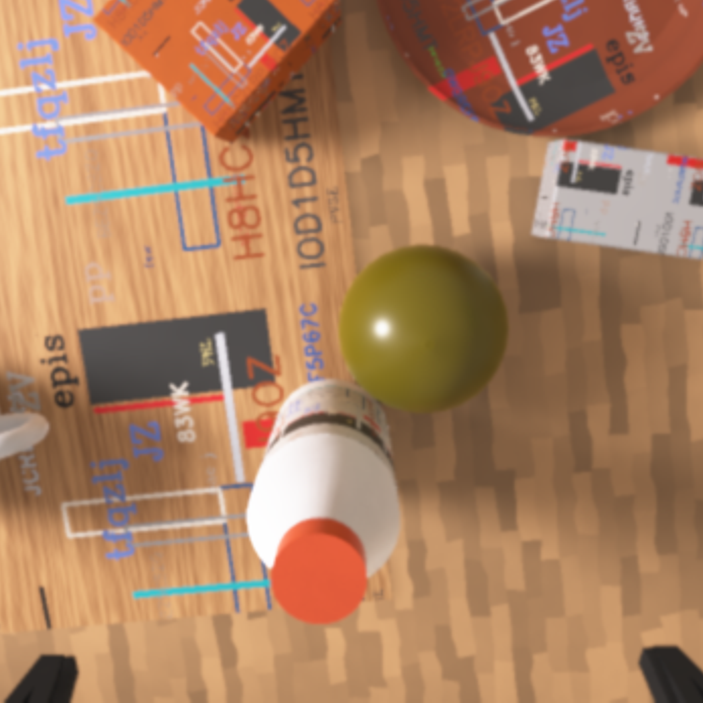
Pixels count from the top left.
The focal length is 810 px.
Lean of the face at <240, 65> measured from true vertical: 90°
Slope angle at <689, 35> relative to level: 24°
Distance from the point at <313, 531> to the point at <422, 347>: 97 mm
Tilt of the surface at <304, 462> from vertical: 26°
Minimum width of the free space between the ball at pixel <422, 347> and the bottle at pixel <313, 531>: 7 mm
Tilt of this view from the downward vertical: 11°
